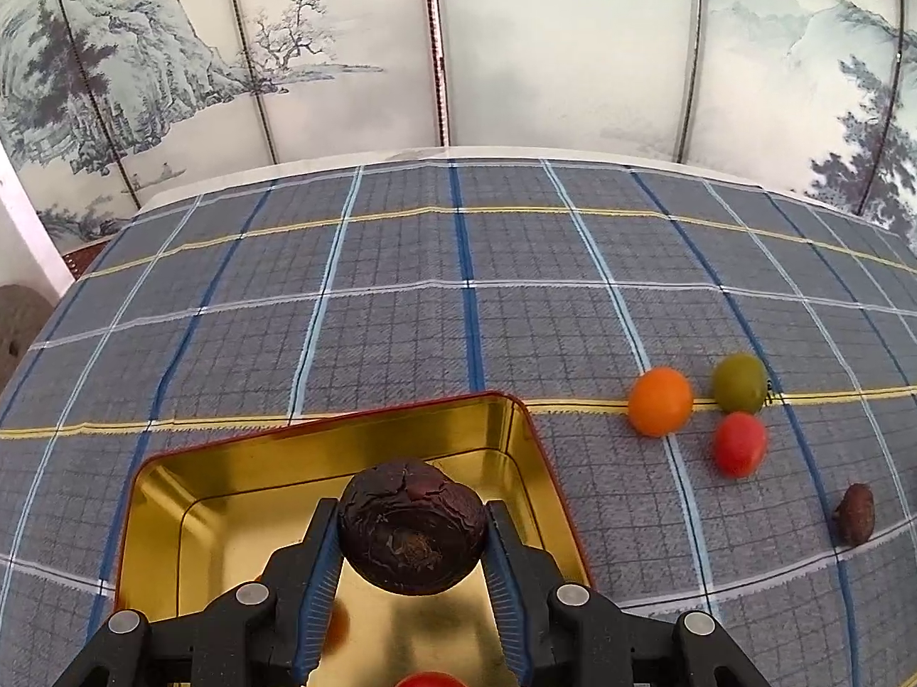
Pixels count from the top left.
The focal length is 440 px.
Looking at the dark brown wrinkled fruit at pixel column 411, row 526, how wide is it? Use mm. 39 mm
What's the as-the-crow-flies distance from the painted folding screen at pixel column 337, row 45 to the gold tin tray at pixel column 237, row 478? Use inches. 35.3 in
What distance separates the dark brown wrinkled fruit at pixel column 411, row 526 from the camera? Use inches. 4.0 in
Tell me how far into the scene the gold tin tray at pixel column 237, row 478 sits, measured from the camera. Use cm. 19.9 cm
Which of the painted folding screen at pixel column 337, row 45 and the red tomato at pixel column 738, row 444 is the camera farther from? The painted folding screen
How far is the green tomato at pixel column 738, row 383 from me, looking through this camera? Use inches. 7.7 in
